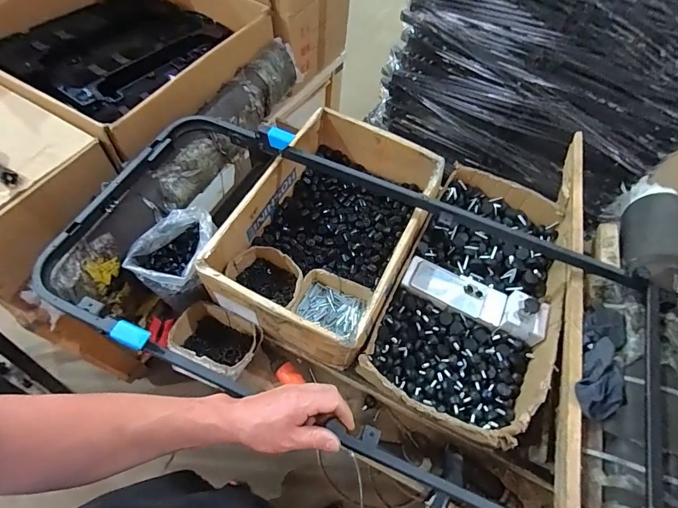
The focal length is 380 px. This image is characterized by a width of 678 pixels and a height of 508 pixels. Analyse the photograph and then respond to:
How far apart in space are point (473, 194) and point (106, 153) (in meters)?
0.855

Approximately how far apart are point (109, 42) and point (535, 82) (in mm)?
1280

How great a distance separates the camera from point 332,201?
39.24 inches

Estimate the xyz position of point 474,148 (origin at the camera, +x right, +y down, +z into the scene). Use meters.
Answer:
(0.554, -0.432, 1.547)

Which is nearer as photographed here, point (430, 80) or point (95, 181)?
point (95, 181)

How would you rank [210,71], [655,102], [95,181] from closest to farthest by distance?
[95,181], [210,71], [655,102]

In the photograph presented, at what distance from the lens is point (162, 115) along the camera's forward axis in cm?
89.5

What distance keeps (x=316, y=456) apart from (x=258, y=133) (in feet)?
3.616

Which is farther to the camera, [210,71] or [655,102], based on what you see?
[655,102]

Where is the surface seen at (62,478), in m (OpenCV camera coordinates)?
(-0.288, 0.233, 0.399)

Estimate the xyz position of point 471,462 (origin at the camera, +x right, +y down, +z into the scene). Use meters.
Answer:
(0.259, 0.409, 0.744)

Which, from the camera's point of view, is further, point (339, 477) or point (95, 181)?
point (339, 477)

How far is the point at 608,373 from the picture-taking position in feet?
2.166

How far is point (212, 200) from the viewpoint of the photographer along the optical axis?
122.8 centimetres

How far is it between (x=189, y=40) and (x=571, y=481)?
4.351 feet

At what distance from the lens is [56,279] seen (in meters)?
0.680

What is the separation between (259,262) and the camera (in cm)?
89.3

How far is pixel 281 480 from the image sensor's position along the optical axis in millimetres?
1280

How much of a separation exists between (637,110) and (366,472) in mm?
1449

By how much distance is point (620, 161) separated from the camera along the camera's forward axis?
1.284 m

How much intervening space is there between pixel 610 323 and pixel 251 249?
0.739 m

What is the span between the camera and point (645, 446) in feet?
1.944

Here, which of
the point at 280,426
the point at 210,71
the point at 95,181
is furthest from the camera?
the point at 210,71
